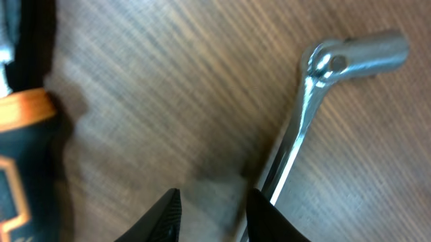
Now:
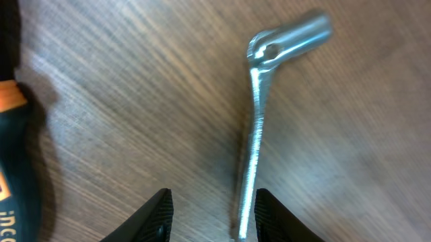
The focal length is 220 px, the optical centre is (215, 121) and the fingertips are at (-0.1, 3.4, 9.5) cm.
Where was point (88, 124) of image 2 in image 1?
[118, 141]
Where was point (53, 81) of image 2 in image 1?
[84, 91]
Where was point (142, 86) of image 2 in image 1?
[183, 99]
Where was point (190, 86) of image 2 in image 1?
[236, 101]
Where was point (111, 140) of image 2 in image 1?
[142, 160]
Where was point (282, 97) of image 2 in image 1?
[337, 116]
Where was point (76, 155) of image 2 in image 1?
[101, 176]
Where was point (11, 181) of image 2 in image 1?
[32, 202]
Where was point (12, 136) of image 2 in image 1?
[36, 152]
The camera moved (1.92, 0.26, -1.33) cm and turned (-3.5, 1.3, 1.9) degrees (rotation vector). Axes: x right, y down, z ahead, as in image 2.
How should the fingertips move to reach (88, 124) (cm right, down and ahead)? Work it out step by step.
In image 1: (118, 141)
Lens distortion: small
Corrected for the turn = (118, 141) rotated by (3.5, -1.3, -1.9) degrees = (113, 131)
Parallax in x = 113 - 88 = 25 px
Pixels from centre = 113 - 215 = -102 px
Depth = (focal length * move right - pixels from centre * move ahead) / parallax = (220 * 1.92 - (-102) * (-1.33)) / 25 = (422.4 - 135.66) / 25 = 286.74 / 25 = 11.5 cm
Right of the camera = (x - centre x) * depth / focal length = (88 - 215) * 11.5 / 220 = -6.6 cm
Down from the camera = (y - centre y) * depth / focal length = (124 - 121) * 11.5 / 220 = 0.2 cm
Offset = (right, down, depth) - fingertips = (-6.6, 0.2, 11.5) - (-0.1, 3.4, 9.5) = (-6.5, -3.2, 2.0) cm
Between the fingers? no
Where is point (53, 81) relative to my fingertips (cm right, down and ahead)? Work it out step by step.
In image 1: (84, 91)
Lens distortion: small
Corrected for the turn = (84, 91) rotated by (3.5, -1.3, -1.9) degrees = (75, 81)
Parallax in x = 75 - 53 = 22 px
Pixels from centre = 75 - 215 = -140 px
Depth = (focal length * move right - pixels from centre * move ahead) / parallax = (220 * 1.92 - (-140) * (-1.33)) / 22 = (422.4 - 186.2) / 22 = 236.2 / 22 = 10.7 cm
Right of the camera = (x - centre x) * depth / focal length = (53 - 215) * 10.7 / 220 = -7.9 cm
Down from the camera = (y - centre y) * depth / focal length = (81 - 121) * 10.7 / 220 = -1.9 cm
Offset = (right, down, depth) - fingertips = (-7.9, -1.9, 10.7) - (-0.1, 3.4, 9.5) = (-7.8, -5.3, 1.2) cm
Between the fingers? no
